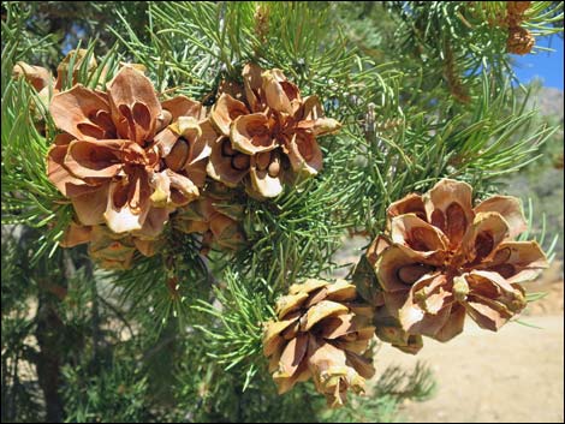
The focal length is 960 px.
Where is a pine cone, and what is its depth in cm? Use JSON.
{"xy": [453, 261], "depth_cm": 38.5}
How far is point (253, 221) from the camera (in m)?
0.397
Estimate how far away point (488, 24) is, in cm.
42.9
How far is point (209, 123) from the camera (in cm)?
38.6
